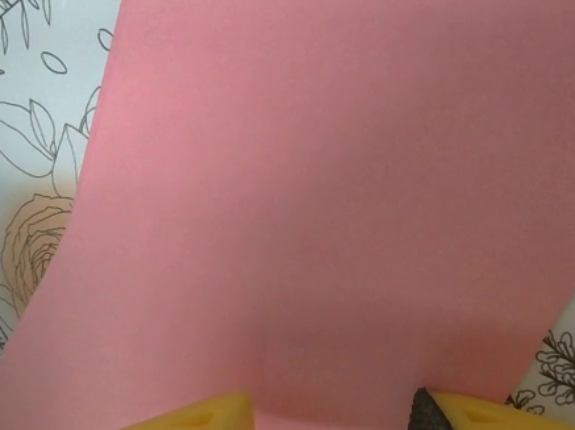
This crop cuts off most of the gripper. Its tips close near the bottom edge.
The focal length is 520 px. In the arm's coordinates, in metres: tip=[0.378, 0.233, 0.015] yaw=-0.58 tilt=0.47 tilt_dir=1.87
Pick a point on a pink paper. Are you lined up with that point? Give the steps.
Pink paper: at (378, 132)
Going straight down, the gripper lands at: (347, 403)
Error right in the picture ≈ 0.006 m
Error up in the picture ≈ 0.051 m
Picture right, in the arm's axes = (cos(yaw), sin(yaw)) = (cos(-0.58), sin(-0.58)) = (0.836, -0.548)
Picture up, in the arm's axes = (-sin(yaw), cos(yaw)) = (0.548, 0.836)
Move = error right × picture right + error up × picture up = 0.006 × (0.836, -0.548) + 0.051 × (0.548, 0.836) = (0.033, 0.039) m
Target = tip + move = (0.378, 0.233) + (0.033, 0.039) = (0.411, 0.272) m
Length of the move = √(0.033² + 0.039²) = 0.051 m
Lined up (within 0.02 m)? 0.051 ≥ 0.02, so no
